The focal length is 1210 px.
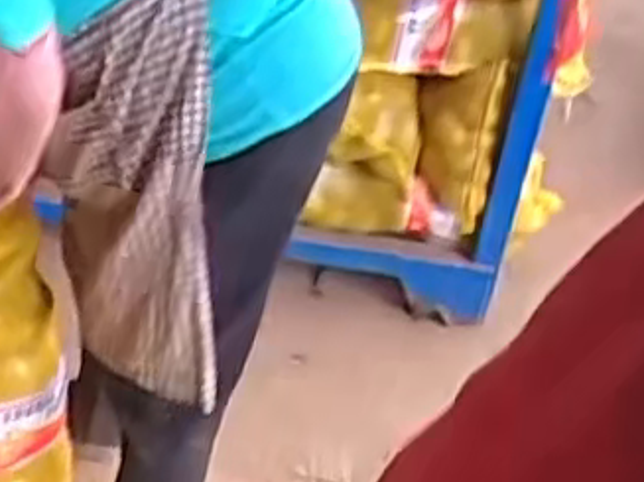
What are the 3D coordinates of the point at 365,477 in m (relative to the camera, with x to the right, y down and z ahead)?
(0.074, 0.405, 2.085)

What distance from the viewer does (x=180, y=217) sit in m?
1.301

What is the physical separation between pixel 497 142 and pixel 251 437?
27.48 inches

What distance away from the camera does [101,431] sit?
1966 mm

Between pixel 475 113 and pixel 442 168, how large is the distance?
13.4 cm

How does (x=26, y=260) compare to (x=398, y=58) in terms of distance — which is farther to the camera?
(x=398, y=58)

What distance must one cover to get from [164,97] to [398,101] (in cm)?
98.9

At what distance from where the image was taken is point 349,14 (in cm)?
131.9

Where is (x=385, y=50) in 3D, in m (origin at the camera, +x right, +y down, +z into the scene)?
(0.107, -0.328, 2.106)

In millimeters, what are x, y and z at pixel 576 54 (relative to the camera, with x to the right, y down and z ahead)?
(433, -320, 2126)

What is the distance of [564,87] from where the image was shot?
7.303 ft

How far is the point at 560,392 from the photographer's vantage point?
8.22 inches

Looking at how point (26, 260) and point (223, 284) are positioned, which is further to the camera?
point (26, 260)

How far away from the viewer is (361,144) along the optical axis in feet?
7.323

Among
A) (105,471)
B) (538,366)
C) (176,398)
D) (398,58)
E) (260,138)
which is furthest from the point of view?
(398,58)

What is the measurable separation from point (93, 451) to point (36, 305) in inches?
16.66

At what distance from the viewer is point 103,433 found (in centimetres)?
196.8

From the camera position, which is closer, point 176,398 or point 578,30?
point 176,398

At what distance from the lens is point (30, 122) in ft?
3.979

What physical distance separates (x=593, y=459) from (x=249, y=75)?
1.065m

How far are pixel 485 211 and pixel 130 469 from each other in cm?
105.0

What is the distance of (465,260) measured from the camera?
2427 mm

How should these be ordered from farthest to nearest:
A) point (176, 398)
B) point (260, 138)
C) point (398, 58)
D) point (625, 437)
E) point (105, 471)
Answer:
point (398, 58) → point (105, 471) → point (176, 398) → point (260, 138) → point (625, 437)
